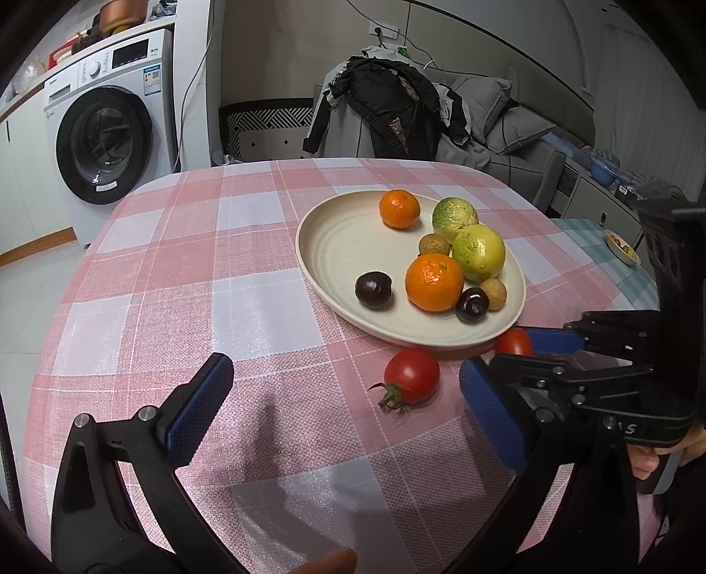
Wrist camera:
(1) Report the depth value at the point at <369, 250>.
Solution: 0.24 meters.
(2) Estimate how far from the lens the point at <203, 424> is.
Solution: 0.07 meters.
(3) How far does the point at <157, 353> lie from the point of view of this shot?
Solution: 0.14 meters.
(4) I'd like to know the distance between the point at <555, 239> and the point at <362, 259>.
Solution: 0.33 meters.
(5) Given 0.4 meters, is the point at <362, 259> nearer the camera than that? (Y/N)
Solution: Y.
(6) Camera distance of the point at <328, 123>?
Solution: 1.07 meters.
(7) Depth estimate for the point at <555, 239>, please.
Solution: 0.33 meters.
